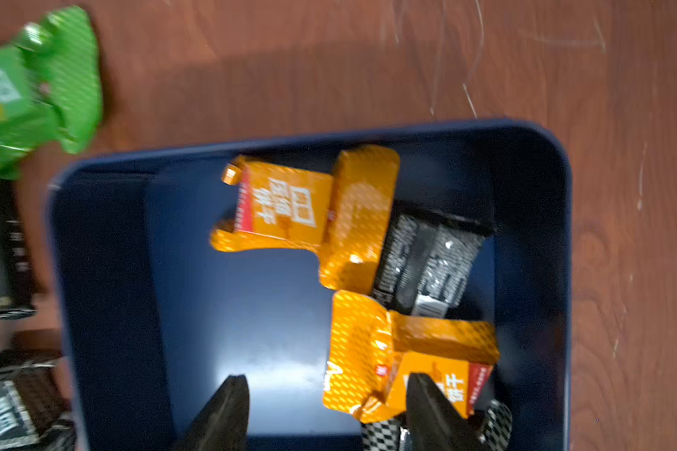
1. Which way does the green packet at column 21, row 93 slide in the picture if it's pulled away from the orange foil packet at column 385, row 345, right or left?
left
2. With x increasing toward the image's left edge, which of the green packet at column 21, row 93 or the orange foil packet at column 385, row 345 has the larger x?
the green packet
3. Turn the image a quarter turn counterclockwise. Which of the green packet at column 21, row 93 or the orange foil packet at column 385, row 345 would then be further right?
the orange foil packet
